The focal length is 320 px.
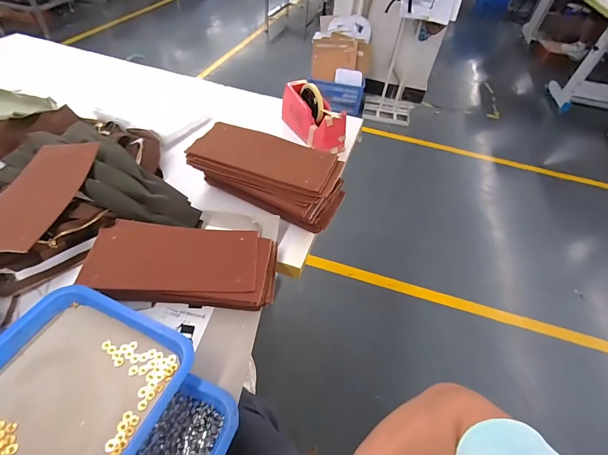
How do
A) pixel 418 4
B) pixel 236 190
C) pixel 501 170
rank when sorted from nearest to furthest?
1. pixel 236 190
2. pixel 418 4
3. pixel 501 170

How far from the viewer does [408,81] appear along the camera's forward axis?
7.318 ft

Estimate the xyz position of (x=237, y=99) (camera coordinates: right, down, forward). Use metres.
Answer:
(-0.184, -0.353, 0.877)

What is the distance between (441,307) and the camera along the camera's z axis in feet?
4.666

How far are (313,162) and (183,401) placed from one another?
40.3cm

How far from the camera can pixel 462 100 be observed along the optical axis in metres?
2.477

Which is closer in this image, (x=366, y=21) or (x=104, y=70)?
(x=104, y=70)

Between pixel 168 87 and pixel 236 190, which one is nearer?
pixel 236 190

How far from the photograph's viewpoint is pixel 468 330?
1.366m

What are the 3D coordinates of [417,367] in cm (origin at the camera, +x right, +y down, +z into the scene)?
(51.1, 62.9, 143.2)

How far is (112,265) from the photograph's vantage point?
47.2 cm

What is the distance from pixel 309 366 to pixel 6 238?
4.342 ft

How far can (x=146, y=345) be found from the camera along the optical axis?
0.414m

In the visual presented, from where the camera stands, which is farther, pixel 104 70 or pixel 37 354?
pixel 104 70

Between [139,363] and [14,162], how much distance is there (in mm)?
460

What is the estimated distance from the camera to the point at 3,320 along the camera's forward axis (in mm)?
427

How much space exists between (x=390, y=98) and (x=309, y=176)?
1861mm

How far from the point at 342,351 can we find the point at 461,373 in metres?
0.517

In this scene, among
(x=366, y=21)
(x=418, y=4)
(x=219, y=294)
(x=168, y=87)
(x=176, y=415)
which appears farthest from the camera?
(x=366, y=21)

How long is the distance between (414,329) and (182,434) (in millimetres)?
1284

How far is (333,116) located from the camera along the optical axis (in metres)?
0.699

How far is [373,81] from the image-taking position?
2.139 m

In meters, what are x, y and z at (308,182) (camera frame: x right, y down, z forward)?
(0.007, -0.075, 0.532)
